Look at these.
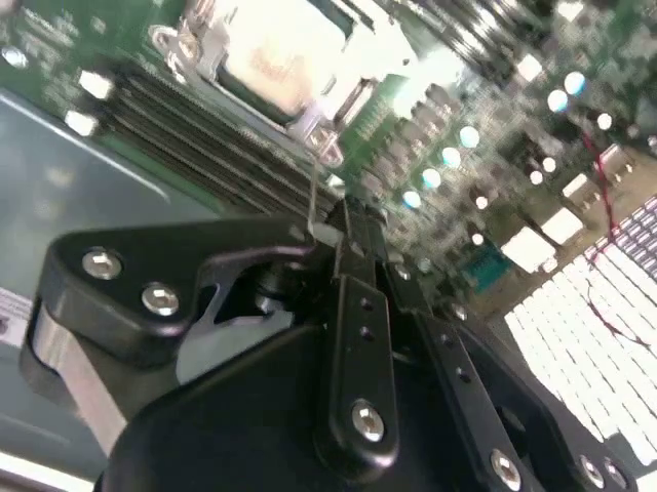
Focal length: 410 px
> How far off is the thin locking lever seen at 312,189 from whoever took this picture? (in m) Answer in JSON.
{"result_m": 0.216}
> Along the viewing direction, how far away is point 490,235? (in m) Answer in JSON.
{"result_m": 0.216}
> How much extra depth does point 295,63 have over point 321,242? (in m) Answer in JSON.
{"result_m": 0.056}
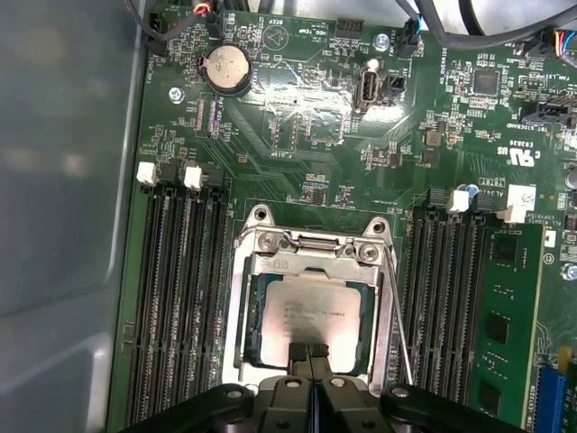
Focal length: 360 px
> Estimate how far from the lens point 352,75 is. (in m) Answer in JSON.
{"result_m": 0.170}
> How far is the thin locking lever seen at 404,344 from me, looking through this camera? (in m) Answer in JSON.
{"result_m": 0.166}
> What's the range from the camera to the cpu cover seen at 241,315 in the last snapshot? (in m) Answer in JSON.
{"result_m": 0.167}
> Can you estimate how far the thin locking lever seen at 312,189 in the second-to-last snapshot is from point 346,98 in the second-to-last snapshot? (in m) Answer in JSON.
{"result_m": 0.051}
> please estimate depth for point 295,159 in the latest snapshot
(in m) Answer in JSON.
{"result_m": 0.170}
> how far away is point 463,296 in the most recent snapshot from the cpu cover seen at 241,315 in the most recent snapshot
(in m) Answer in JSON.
{"result_m": 0.104}
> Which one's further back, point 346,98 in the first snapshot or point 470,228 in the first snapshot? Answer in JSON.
{"result": "point 470,228 in the first snapshot"}
